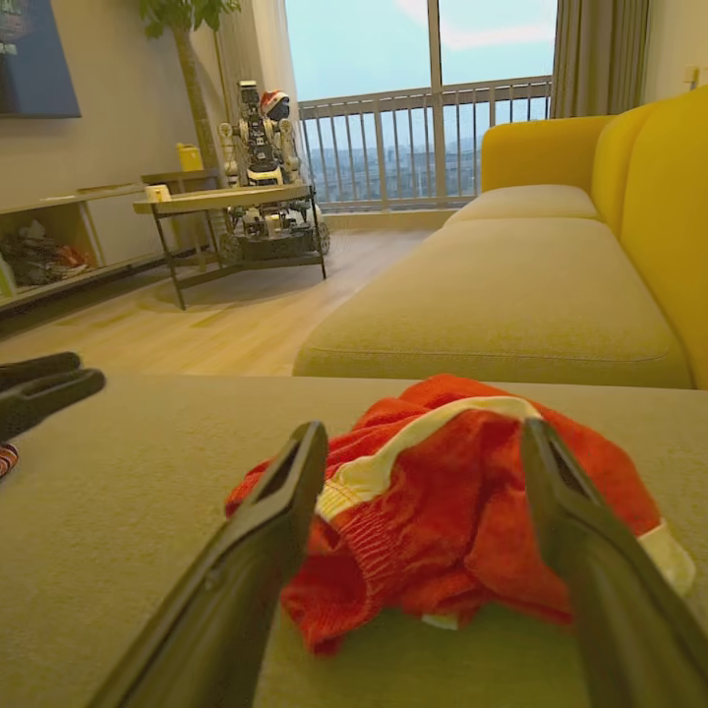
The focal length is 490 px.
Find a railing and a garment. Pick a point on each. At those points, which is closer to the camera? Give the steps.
Railing: pixel (382, 163), depth ≈ 404.1 cm
Garment: pixel (421, 547), depth ≈ 20.5 cm
Comparison: 20.5 < 404.1
Closer to the camera: garment
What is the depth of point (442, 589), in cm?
20.4
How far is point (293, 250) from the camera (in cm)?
292.7
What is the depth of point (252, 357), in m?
1.638
